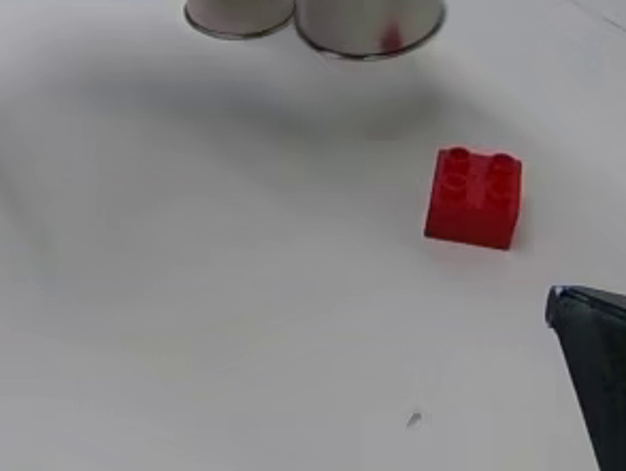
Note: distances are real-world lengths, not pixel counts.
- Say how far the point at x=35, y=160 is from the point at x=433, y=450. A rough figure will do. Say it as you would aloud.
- Twenty centimetres.
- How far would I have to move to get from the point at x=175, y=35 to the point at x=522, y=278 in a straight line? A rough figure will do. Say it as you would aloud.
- Twenty centimetres.
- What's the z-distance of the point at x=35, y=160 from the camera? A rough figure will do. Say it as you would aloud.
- Thirty-four centimetres.
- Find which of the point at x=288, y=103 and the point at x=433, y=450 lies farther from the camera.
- The point at x=288, y=103.
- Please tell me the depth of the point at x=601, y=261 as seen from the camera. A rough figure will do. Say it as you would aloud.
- Thirty-one centimetres.
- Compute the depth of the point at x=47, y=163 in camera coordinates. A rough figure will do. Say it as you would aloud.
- Thirty-four centimetres.
